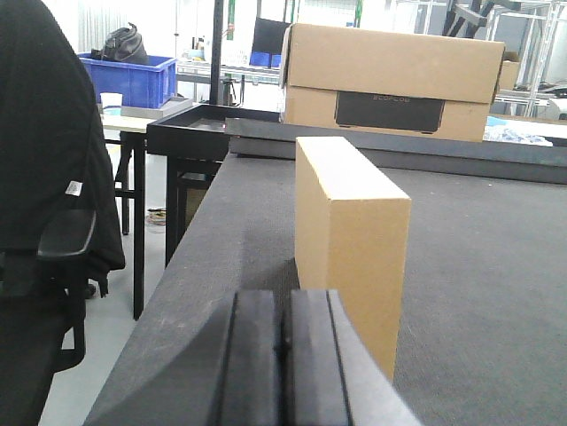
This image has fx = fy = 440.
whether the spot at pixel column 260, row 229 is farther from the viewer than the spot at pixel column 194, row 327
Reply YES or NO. YES
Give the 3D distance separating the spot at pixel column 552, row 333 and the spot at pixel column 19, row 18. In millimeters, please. 995 millimeters
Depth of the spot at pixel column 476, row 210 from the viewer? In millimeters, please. 772 millimeters
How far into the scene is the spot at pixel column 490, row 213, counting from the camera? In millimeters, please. 762 millimeters
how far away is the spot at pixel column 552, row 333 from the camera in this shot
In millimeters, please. 423 millimeters
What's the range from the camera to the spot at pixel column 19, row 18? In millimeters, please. 858 millimeters
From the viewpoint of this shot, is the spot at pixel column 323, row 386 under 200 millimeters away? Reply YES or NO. YES
